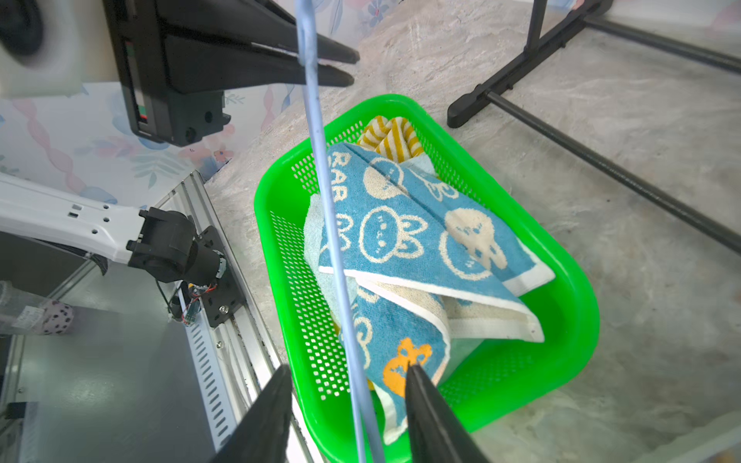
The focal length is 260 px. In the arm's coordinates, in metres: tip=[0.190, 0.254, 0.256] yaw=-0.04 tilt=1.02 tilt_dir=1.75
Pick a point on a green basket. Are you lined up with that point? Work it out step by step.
Green basket: pixel (562, 320)
Going straight down, the gripper lands at: (365, 381)
Offset right in the picture ≈ 0.120 m
Offset up in the picture ≈ 0.045 m
Picture right, in the arm's axes = (cos(yaw), sin(yaw)) = (cos(-0.04), sin(-0.04)) = (0.999, -0.040)
Picture up, in the arm's axes = (-sin(yaw), cos(yaw)) = (0.040, 0.999)
Move = offset right × picture right + offset up × picture up = 0.120 × (0.999, -0.040) + 0.045 × (0.040, 0.999) = (0.122, 0.040) m
Goal = tip + move = (0.190, 0.254) + (0.122, 0.040) = (0.312, 0.294) m
Length of the move = √(0.122² + 0.040²) = 0.128 m
Lined up (within 0.02 m)? 0.128 ≥ 0.02, so no
